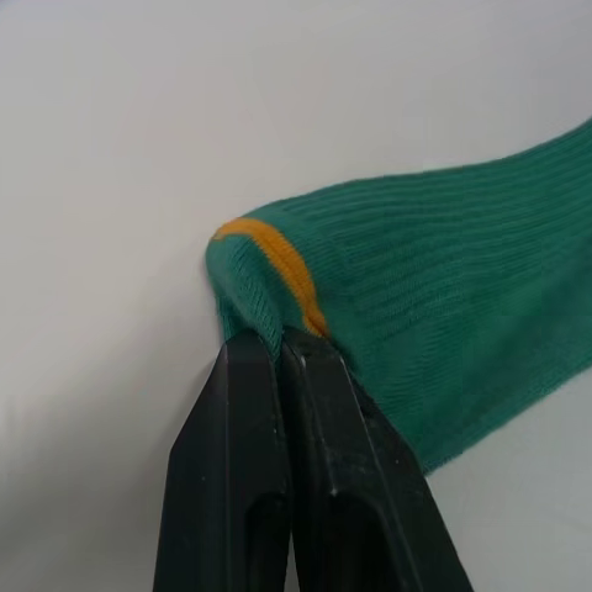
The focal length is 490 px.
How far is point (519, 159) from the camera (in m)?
0.142
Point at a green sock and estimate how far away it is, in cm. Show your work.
Location: (463, 286)
Edge pixels: (409, 175), (486, 433)
Size in pixels = sqrt((486 - 409)^2 + (433 - 175)^2) = 269 px
True size ≈ 6.5 cm
Depth = focal length * true size / size in pixels = 490 * 6.5 / 269 = 11.8 cm
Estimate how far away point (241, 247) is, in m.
0.101
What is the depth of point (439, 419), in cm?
10.1
